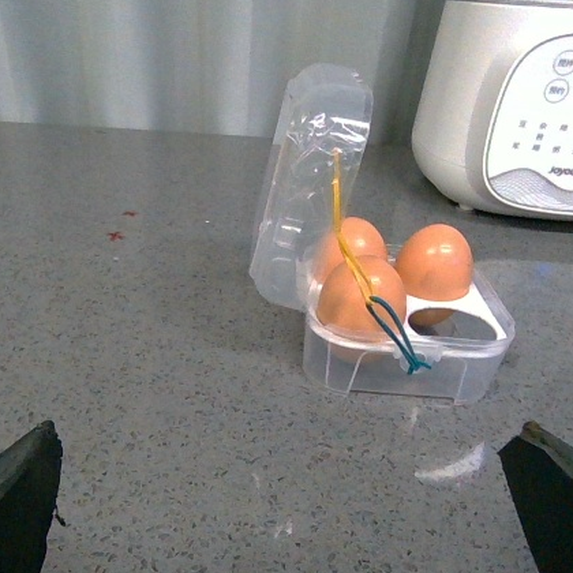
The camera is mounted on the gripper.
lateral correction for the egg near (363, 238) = right
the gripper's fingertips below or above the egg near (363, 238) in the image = below
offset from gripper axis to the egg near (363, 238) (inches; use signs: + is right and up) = (2.3, -1.3)
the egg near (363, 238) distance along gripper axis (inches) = 7.6
